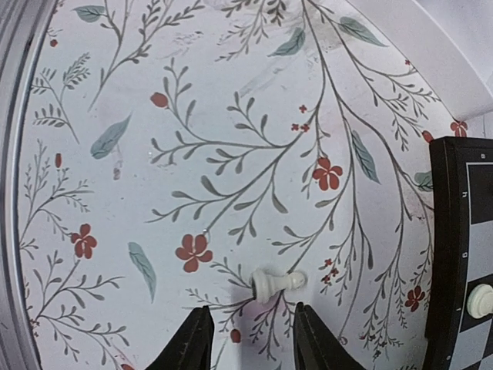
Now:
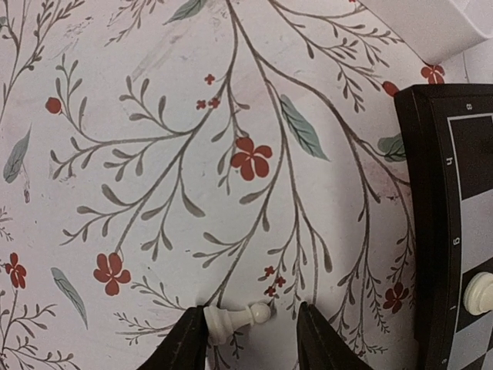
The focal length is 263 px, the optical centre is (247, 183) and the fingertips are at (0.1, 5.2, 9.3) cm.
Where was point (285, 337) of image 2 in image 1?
[329, 320]
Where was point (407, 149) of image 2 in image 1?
[435, 183]
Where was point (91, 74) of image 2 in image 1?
[201, 81]
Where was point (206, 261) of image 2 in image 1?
[282, 249]
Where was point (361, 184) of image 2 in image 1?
[400, 204]
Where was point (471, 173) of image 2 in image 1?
[479, 205]
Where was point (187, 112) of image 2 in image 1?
[284, 130]
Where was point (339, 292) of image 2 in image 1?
[375, 287]
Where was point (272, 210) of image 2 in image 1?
[337, 215]
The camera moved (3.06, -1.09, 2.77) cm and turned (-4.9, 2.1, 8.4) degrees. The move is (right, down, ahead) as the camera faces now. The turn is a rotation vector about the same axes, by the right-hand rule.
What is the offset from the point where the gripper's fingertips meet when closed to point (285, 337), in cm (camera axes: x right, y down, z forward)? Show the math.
Match in image 1: (329, 320)
Lens distortion: noticeable, but triangulation still works here
Without the rotation = (329, 320) rotated by (4.9, -2.1, -8.4) degrees = (332, 279)
Disparity in y = 279 - 337 = -58 px
Pixels from centre = 279 - 183 = 96 px
Depth = (focal length * move down - pixels from centre * move ahead) / disparity = (263 * (-1.09) - 96 * 2.77) / (-58) = (-286.67 - 265.92) / (-58) = -552.59 / (-58) = 9.5 cm
Right of the camera ~ 1.6 cm
Down from the camera ~ 6.4 cm
Offset = (right, down, depth) - fingertips = (1.6, 6.4, 9.5) - (0.1, 5.2, 9.3) = (1.5, 1.2, 0.2) cm
If I closed now, would that point be between the fingertips? maybe
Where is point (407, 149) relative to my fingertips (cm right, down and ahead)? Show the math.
Match in image 1: (435, 183)
Lens distortion: too large to triangulate
Estimated depth ~ 9.2 cm
Right of the camera ~ 6.4 cm
Down from the camera ~ -1.3 cm
Offset = (right, down, depth) - fingertips = (6.4, -1.3, 9.2) - (0.1, 5.2, 9.3) = (6.3, -6.5, -0.1) cm
If I closed now, would that point be between the fingertips? no
